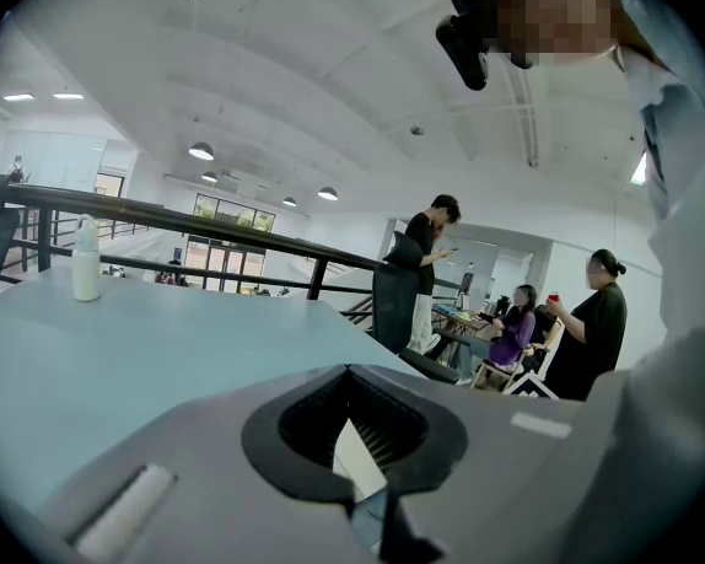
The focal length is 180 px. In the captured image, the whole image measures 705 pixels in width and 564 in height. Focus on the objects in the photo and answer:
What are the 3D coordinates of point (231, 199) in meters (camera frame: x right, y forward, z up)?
(-4.170, 5.377, 2.828)

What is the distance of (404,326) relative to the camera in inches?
42.33

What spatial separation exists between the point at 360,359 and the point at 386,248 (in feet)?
14.33

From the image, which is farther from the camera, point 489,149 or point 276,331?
point 489,149

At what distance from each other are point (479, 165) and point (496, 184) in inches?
22.88

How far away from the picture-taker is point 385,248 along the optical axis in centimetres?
467.5

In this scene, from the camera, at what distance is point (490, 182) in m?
2.80

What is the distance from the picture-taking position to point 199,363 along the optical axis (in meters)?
0.29

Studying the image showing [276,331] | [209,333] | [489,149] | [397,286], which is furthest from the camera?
[489,149]

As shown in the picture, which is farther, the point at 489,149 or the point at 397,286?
the point at 489,149

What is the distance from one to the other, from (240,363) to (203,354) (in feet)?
0.27

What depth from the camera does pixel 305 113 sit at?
9.537 feet

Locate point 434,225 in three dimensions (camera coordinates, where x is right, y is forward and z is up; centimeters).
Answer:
(67.0, 141.6, 45.9)

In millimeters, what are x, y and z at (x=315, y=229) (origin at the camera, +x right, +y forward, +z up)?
(-1414, 6763, 1999)

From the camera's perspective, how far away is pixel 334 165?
15.662 ft

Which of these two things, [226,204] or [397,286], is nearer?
[397,286]

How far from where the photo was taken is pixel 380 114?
2732 mm

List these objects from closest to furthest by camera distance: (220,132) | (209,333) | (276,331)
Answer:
(209,333)
(276,331)
(220,132)

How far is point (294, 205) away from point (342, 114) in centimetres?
385.6

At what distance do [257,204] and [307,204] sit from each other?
1814 millimetres

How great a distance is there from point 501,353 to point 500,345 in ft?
0.25

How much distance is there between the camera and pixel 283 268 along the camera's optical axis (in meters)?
6.54

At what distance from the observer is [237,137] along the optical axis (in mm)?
3396
